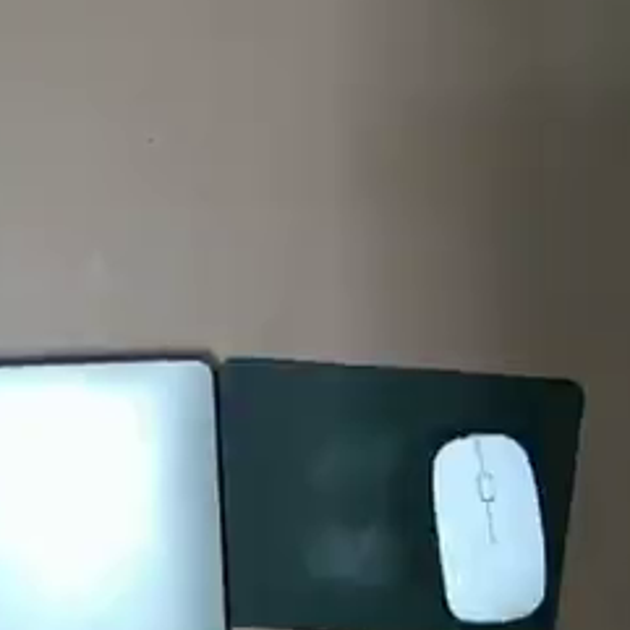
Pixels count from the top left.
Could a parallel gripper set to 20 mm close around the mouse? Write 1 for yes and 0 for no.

0

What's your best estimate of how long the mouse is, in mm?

Roughly 108 mm.

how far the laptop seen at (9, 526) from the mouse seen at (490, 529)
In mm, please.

Roughly 274 mm.

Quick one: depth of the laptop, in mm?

Roughly 591 mm.

